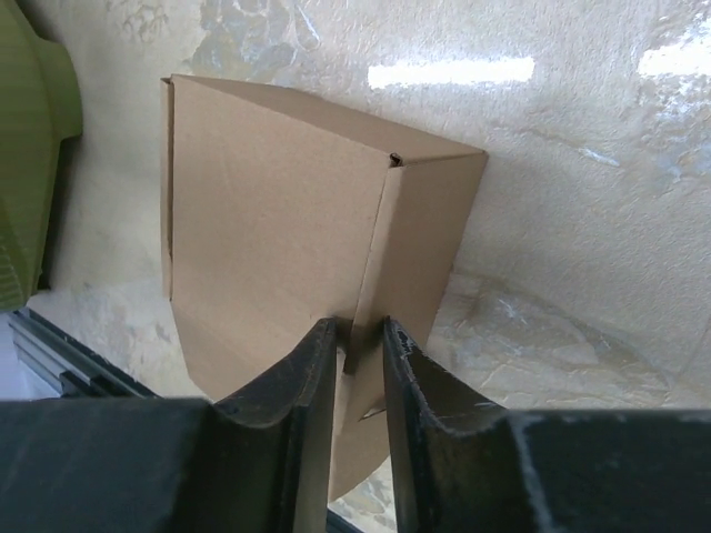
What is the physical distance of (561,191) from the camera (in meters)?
0.149

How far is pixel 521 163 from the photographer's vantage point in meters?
0.154

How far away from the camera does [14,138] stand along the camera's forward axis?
12.51 inches

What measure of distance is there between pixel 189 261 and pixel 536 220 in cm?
14.3

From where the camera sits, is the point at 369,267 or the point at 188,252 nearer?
the point at 369,267

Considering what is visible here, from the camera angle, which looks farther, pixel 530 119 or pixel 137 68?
pixel 137 68

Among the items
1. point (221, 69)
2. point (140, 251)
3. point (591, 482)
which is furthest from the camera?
point (140, 251)

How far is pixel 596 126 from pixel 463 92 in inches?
1.88

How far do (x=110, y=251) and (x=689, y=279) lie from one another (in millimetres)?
406

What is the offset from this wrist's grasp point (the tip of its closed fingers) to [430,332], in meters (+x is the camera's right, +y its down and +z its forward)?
(0.031, 0.009, 0.047)

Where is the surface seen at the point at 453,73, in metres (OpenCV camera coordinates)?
(0.033, -0.074, 0.160)

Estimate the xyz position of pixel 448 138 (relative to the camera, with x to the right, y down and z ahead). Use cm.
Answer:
(3.2, -5.2, 16.8)

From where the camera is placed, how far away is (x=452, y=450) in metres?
0.043

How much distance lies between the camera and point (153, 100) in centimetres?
28.1

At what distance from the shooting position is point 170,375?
14.55 inches

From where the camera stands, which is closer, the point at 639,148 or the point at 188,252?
the point at 639,148

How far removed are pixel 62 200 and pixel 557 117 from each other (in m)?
0.445

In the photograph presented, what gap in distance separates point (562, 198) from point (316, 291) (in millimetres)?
90

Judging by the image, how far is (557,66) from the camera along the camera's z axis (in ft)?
0.459

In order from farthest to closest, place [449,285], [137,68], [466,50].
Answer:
[137,68] → [449,285] → [466,50]

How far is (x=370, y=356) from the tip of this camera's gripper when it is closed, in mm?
11

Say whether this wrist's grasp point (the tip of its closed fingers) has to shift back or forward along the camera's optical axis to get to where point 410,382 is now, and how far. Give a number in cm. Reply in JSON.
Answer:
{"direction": "back", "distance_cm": 6.0}

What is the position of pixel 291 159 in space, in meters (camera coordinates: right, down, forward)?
(-0.023, -0.036, 0.137)

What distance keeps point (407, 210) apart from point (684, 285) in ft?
0.296

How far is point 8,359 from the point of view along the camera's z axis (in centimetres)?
66.4

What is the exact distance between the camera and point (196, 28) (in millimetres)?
239

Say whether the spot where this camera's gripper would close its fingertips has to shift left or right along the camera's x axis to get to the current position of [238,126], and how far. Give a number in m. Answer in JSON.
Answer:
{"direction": "left", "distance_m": 0.041}
